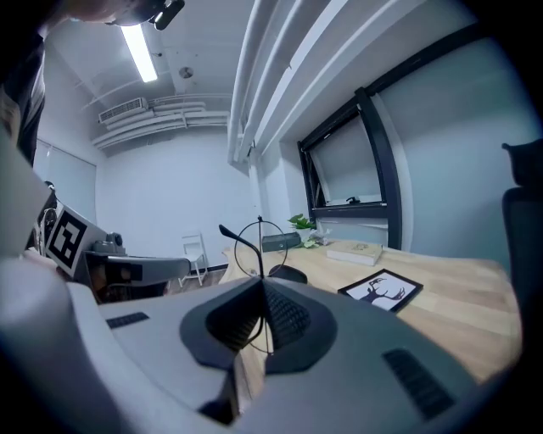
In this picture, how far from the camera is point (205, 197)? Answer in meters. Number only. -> 2.16
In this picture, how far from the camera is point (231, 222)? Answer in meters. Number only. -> 2.29
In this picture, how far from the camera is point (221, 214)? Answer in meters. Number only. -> 2.24
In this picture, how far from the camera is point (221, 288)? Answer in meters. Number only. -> 0.08
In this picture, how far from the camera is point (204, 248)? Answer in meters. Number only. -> 2.15
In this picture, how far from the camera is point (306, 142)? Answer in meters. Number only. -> 1.36
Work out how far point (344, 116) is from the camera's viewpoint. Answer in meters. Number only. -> 0.80
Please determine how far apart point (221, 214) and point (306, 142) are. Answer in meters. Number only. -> 1.76
